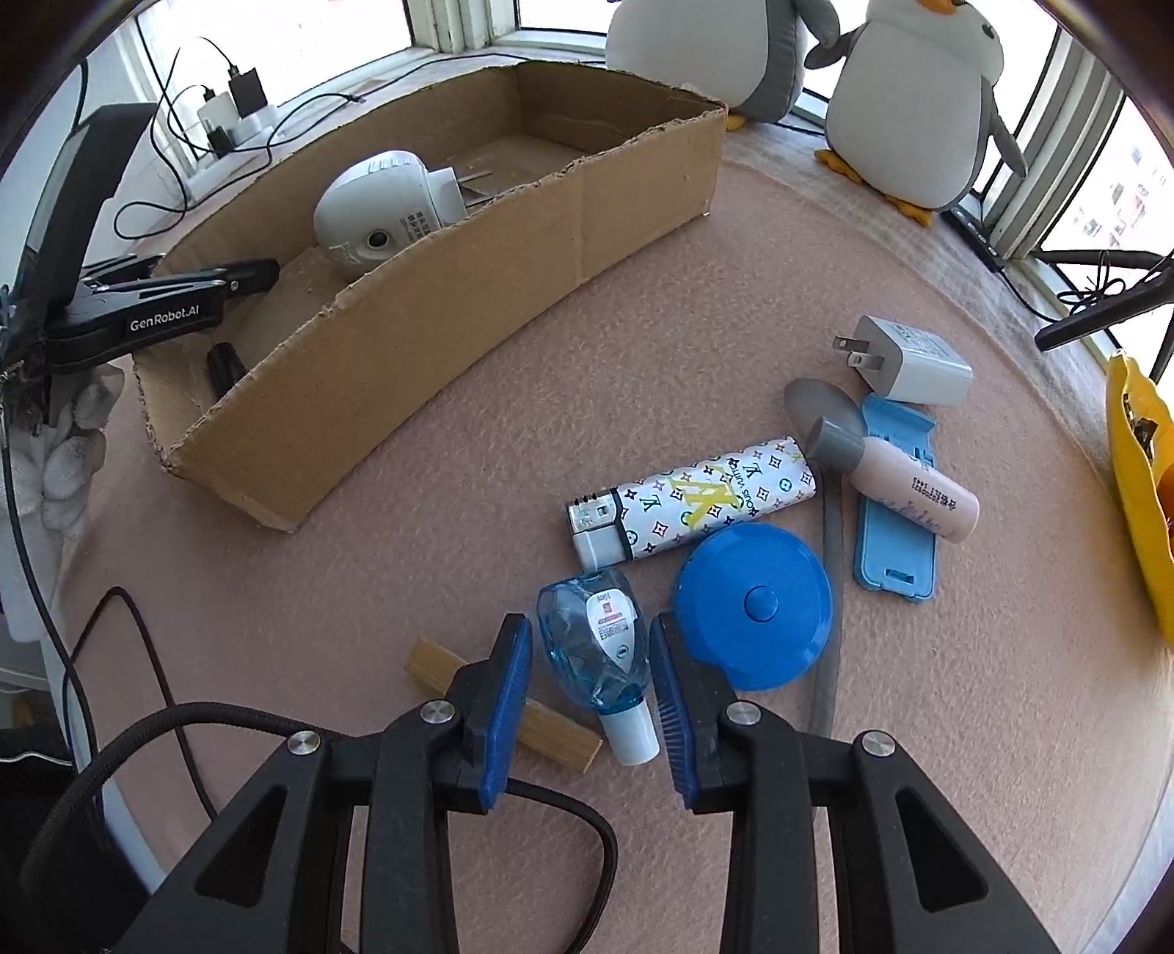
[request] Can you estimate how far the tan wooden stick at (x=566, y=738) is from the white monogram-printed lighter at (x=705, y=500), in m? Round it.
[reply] Approx. 0.08 m
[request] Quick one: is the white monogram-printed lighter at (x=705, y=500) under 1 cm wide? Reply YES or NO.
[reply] NO
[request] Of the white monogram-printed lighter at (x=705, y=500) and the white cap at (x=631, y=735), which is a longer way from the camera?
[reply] The white monogram-printed lighter
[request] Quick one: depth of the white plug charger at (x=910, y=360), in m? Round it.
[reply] Approx. 0.13 m
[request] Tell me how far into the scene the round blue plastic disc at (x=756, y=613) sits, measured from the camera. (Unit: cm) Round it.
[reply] Approx. 12 cm
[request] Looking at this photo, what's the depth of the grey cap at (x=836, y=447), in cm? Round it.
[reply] Approx. 13 cm
